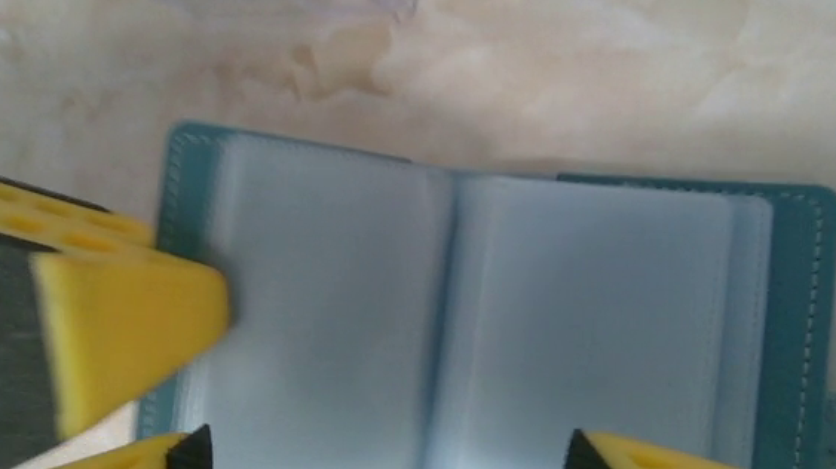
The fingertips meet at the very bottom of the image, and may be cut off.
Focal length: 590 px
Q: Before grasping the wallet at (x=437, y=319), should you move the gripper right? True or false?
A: True.
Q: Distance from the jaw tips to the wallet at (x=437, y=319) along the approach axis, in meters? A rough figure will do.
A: About 0.06 m.
